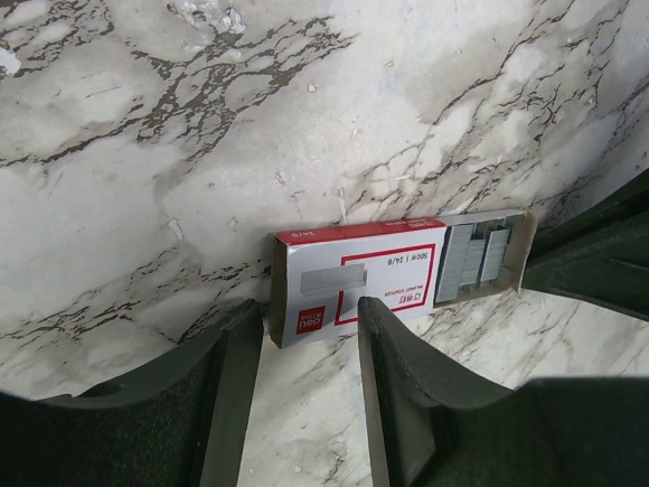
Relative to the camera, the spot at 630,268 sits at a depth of 7 inches.
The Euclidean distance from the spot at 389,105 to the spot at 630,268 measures 5 inches.
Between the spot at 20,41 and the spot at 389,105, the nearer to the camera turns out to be the spot at 20,41.
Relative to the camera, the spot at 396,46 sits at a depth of 6 inches.
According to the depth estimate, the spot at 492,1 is 6 inches from the camera.
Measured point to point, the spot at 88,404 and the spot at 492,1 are 7 inches apart.
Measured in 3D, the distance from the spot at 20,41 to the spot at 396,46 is 4 inches.
